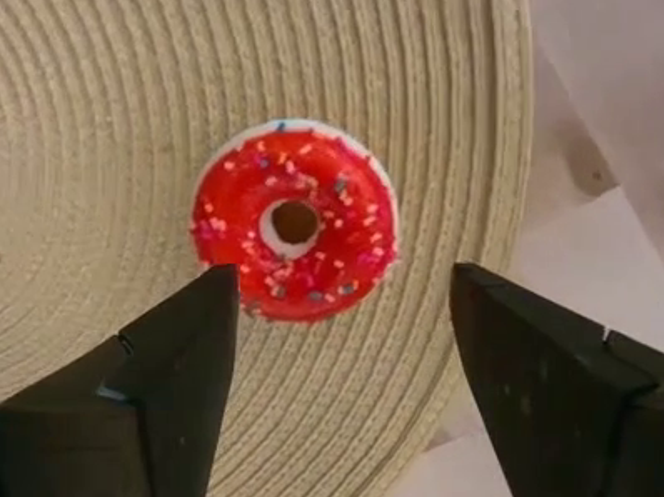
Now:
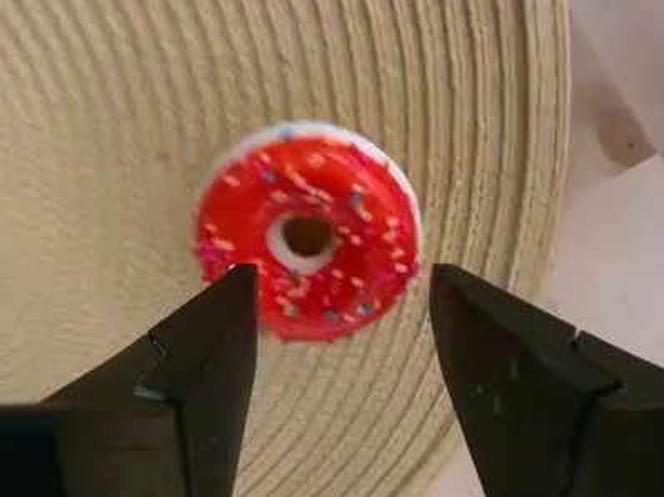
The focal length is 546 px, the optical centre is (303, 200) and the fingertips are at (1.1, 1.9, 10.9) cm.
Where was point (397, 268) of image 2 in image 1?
[375, 252]
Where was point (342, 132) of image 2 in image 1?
[330, 129]
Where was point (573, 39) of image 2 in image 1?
[537, 65]
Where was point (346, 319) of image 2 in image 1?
[327, 299]
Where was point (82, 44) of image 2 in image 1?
[102, 42]
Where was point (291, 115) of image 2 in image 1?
[285, 115]
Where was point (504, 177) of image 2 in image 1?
[474, 181]
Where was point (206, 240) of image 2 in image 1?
[202, 221]
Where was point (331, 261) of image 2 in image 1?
[314, 245]
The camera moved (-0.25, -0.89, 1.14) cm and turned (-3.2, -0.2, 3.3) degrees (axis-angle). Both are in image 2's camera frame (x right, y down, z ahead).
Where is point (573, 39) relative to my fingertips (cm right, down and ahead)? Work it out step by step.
Same point in image 1: (537, 65)
Lens distortion: small
With the camera's turn undone = (537, 65) rotated by (3.2, 0.2, -3.3) degrees = (534, 18)
Disparity in x = 534 - 573 = -39 px
Pixels from centre = 534 - 303 = 231 px
Depth = (focal length * move right - pixels from centre * move ahead) / disparity = (546 * (-0.25) - 231 * 1.14) / (-39) = (-136.5 - 263.34) / (-39) = -399.84 / (-39) = 10.3 cm
Right of the camera = (x - centre x) * depth / focal length = (573 - 303) * 10.3 / 546 = 5.1 cm
Down from the camera = (y - centre y) * depth / focal length = (39 - 200) * 10.3 / 546 = -3.0 cm
Offset = (right, down, depth) - fingertips = (5.1, -3.0, 10.3) - (1.1, 1.9, 10.9) = (4.0, -4.9, -0.6) cm
Is that point where the fingertips would close? no
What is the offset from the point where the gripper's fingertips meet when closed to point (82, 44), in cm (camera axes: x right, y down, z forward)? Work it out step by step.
Same point in image 1: (102, 42)
Lens distortion: small
With the camera's turn undone = (102, 42) rotated by (3.2, 0.2, -3.3) degrees = (91, 21)
Disparity in y = 21 - 44 = -23 px
Pixels from centre = 21 - 200 = -179 px
Depth = (focal length * move down - pixels from centre * move ahead) / disparity = (546 * (-0.89) - (-179) * 1.14) / (-23) = (-485.94 - (-204.06)) / (-23) = -281.88 / (-23) = 12.3 cm
Right of the camera = (x - centre x) * depth / focal length = (82 - 303) * 12.3 / 546 = -5.0 cm
Down from the camera = (y - centre y) * depth / focal length = (44 - 200) * 12.3 / 546 = -3.5 cm
Offset = (right, down, depth) - fingertips = (-5.0, -3.5, 12.3) - (1.1, 1.9, 10.9) = (-6.1, -5.4, 1.4) cm
Is that point where the fingertips would close? no
